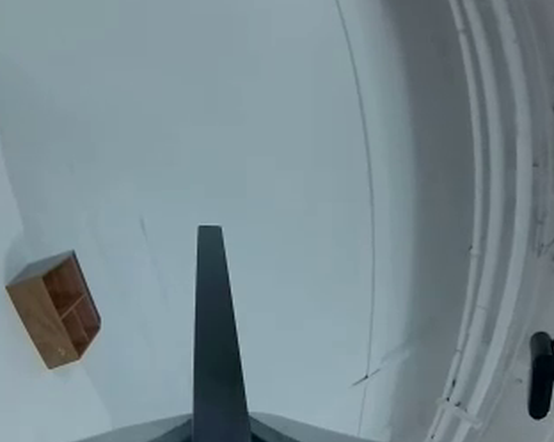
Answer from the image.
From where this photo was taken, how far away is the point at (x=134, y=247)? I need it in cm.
75.8
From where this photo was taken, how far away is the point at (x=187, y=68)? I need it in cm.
81.2
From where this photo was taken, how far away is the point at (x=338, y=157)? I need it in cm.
113.9
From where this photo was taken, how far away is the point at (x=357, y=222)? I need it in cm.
122.5
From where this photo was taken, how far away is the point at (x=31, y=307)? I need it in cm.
32.0
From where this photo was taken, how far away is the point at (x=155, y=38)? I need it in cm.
75.3
